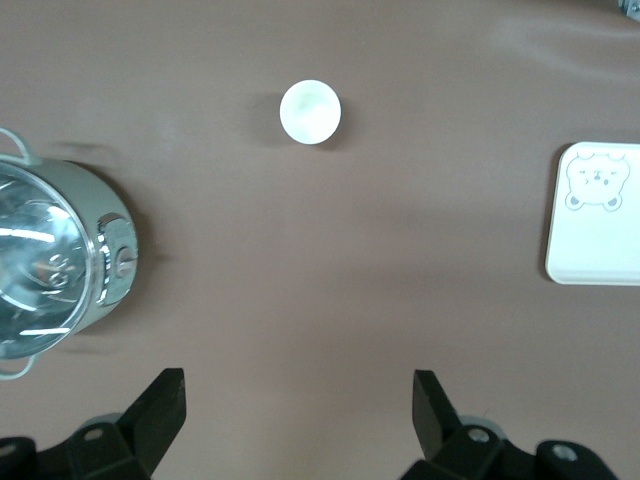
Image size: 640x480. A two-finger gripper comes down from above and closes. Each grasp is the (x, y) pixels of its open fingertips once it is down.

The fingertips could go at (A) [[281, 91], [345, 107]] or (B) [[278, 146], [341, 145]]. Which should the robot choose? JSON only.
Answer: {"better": "A", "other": "slips"}

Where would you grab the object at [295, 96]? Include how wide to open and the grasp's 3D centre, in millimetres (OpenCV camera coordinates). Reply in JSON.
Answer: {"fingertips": [[277, 114], [343, 120]], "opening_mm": 90, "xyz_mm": [-18, -173, 528]}

